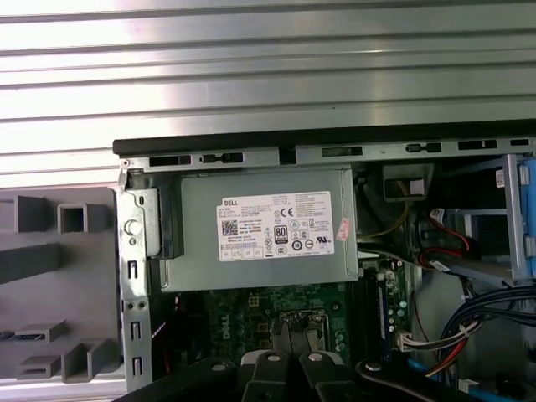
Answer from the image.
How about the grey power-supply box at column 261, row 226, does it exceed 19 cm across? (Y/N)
N.
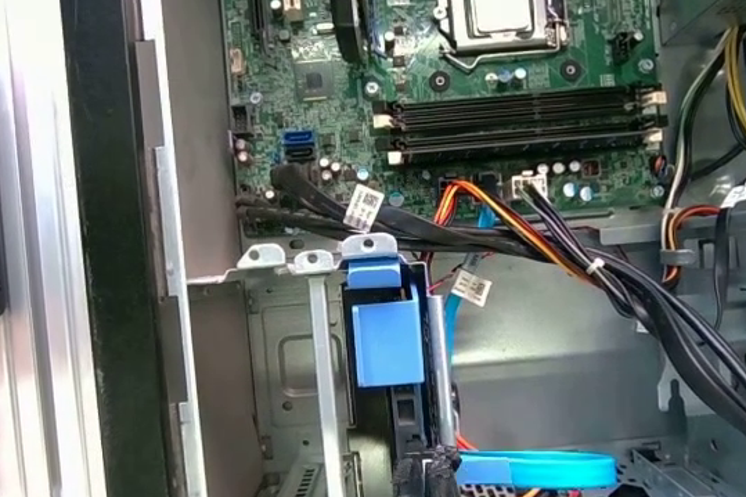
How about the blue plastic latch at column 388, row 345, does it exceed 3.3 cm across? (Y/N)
N.
